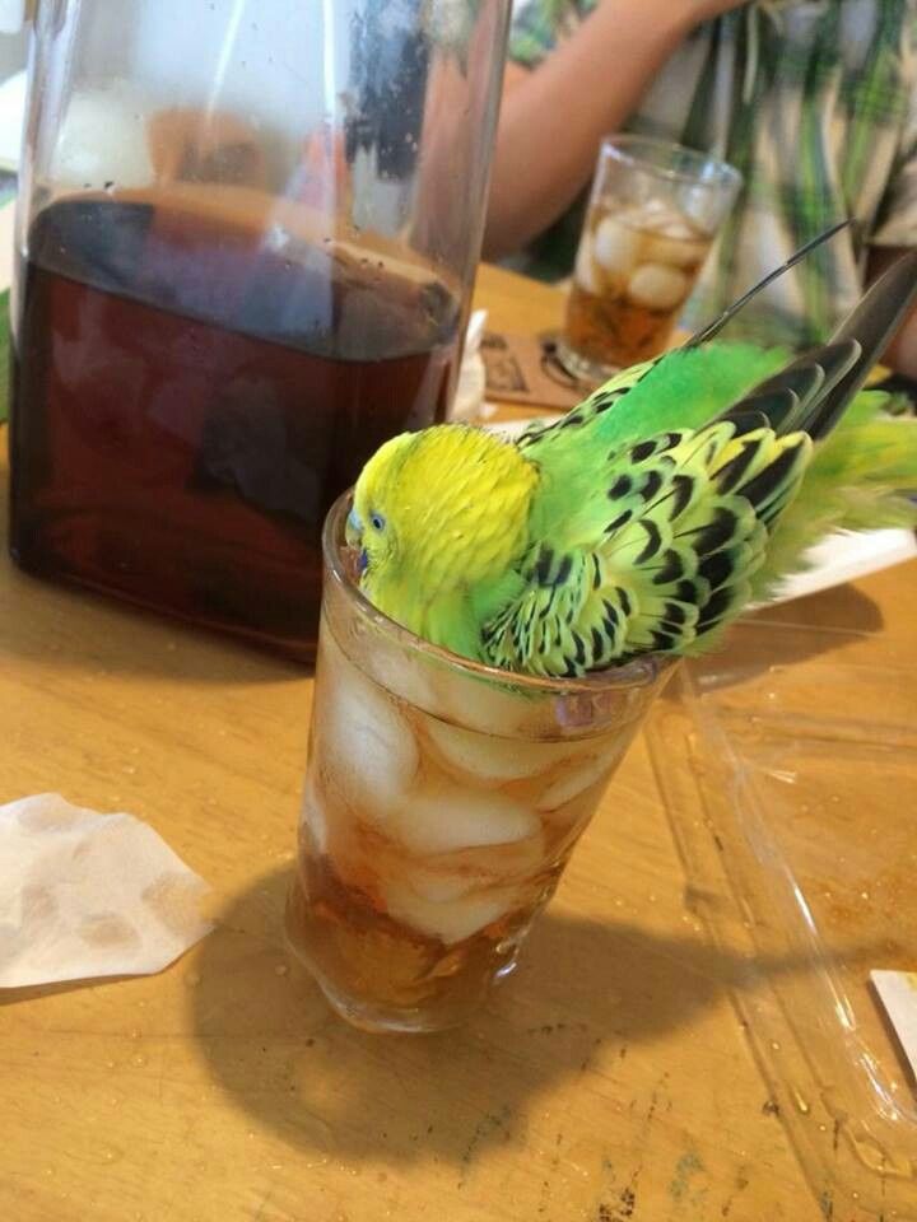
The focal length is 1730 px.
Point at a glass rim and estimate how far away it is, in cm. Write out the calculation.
Pixel: (457, 662)
Opposite edges: (325, 565), (648, 685)
Span in the image = sqrt((648 - 325)^2 + (685 - 565)^2) = 345 px
Actual span: about 7.8 cm
Distance from the camera = focal length * actual span / span in the image = 1730 * 7.8 / 345 = 39.1 cm
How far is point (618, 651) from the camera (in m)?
0.39
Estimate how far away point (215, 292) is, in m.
0.54
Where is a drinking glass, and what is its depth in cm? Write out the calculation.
Pixel: (440, 806)
Opposite edges: (386, 1027), (470, 665)
Span in the image = sqrt((470 - 386)^2 + (1027 - 665)^2) = 372 px
Actual span: about 9.1 cm
Distance from the camera = focal length * actual span / span in the image = 1730 * 9.1 / 372 = 42.3 cm
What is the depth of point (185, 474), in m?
0.55
